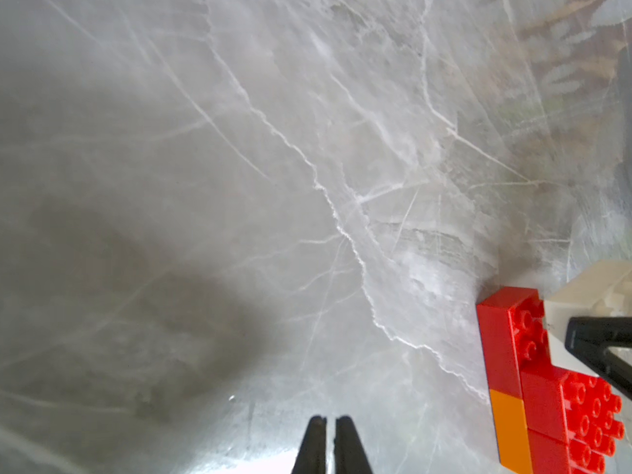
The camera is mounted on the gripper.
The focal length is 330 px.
To line up with the orange brick at (505, 404), the gripper must shift right.
Measured along the approach axis, the fingertips are short of the orange brick at (505, 404) by 68 millimeters.
